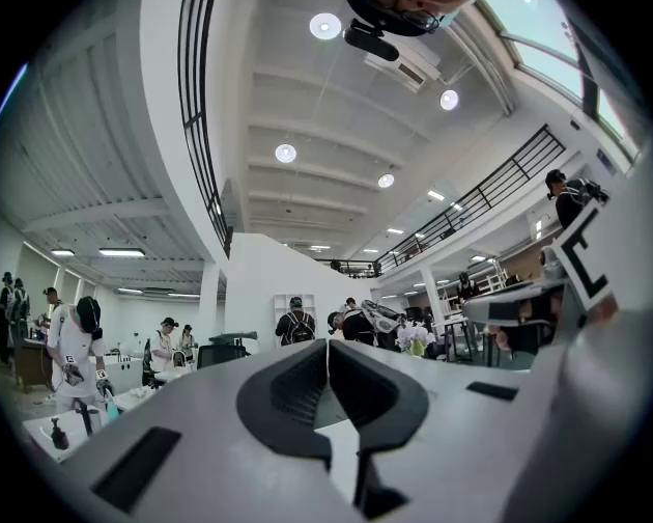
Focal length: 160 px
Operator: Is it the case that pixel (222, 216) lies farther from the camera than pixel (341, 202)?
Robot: no
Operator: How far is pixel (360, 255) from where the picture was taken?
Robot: ~1113 centimeters
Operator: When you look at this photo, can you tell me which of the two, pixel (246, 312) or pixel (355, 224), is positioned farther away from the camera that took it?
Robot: pixel (355, 224)
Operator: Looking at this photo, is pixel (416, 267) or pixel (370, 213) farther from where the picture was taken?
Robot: pixel (370, 213)
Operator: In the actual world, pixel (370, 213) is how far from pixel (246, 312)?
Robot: ~754 centimeters
